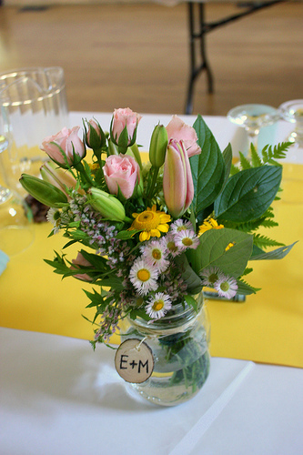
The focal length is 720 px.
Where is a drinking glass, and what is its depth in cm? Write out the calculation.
Pixel: (253, 119)
Endpoints: (232, 122), (278, 116)
Apparent span = sqrt((278 - 232)^2 + (122 - 116)^2) = 46 px
True span ≈ 7.6 cm
Distance from the camera = focal length * true span / apparent span = 720 * 7.6 / 46 = 119.0 cm
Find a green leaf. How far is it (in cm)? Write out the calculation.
Pixel: (207, 167)
Endpoints: (200, 116), (205, 207)
Apparent span = sqrt((205 - 200)^2 + (207 - 116)^2) = 91 px
True span ≈ 9.3 cm
Distance from the camera = focal length * true span / apparent span = 720 * 9.3 / 91 = 73.6 cm
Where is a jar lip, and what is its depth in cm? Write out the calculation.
Pixel: (171, 316)
Endpoints: (132, 324), (202, 308)
Apparent span = sqrt((202 - 132)^2 + (324 - 308)^2) = 72 px
True span ≈ 7.2 cm
Distance from the camera = focal length * true span / apparent span = 720 * 7.2 / 72 = 72.0 cm
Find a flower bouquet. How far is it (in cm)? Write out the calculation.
Pixel: (159, 237)
Endpoints: (137, 114), (181, 400)
Apparent span = sqrt((181 - 137)^2 + (400 - 114)^2) = 289 px
True span ≈ 27.7 cm
Distance from the camera = focal length * true span / apparent span = 720 * 27.7 / 289 = 69.0 cm
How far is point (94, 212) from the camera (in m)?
0.654
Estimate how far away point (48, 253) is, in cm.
104.2
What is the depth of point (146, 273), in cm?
65.9
